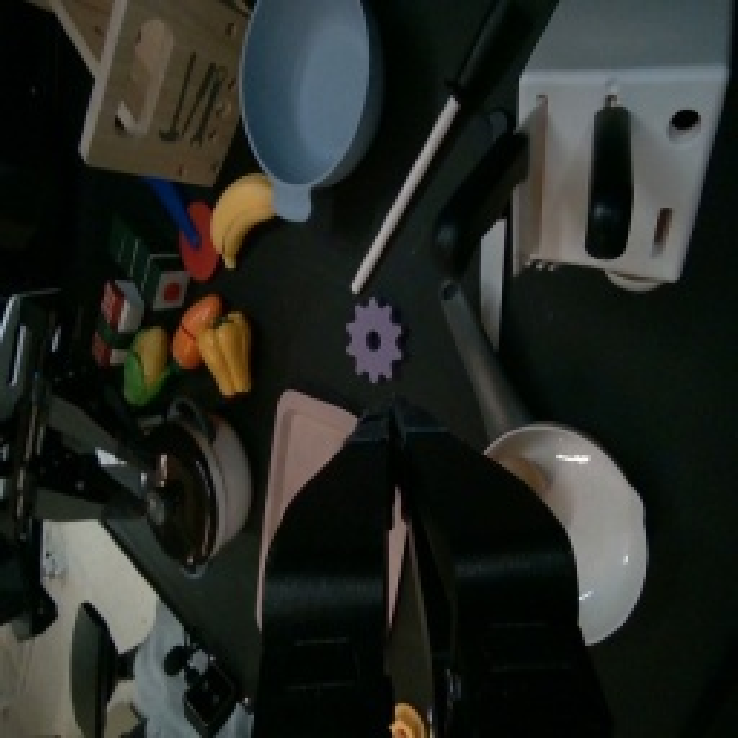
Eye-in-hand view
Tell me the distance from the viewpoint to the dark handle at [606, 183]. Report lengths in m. Maybe 0.138m.
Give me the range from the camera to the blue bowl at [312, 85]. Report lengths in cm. Maybe 36.4cm.
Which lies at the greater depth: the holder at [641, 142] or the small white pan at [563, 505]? The farther one is the small white pan.
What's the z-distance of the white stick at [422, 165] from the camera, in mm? The camera is 328mm from the white stick at [422, 165].
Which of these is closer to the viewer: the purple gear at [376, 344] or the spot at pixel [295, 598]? Going with the spot at pixel [295, 598].
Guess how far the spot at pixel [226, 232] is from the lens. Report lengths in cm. Approximately 41.1cm.
